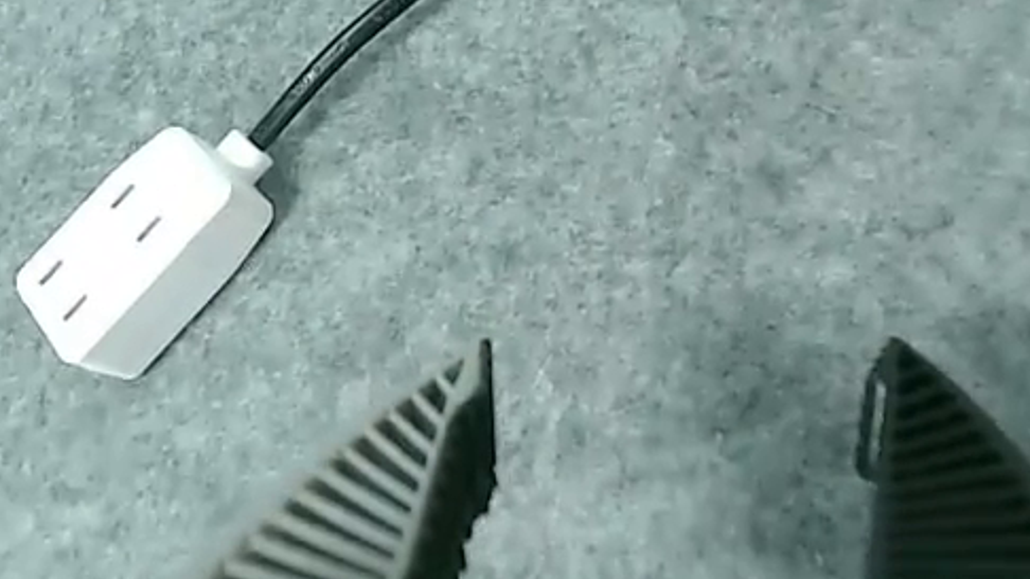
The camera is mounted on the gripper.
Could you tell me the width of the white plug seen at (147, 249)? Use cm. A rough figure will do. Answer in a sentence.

To fit around the white plug seen at (147, 249), the fingers should spread 3cm.

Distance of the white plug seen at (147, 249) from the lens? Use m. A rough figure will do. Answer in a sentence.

The camera is separated from the white plug seen at (147, 249) by 0.20m.

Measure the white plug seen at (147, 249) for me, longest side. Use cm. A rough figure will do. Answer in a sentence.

The length of the white plug seen at (147, 249) is about 6cm.

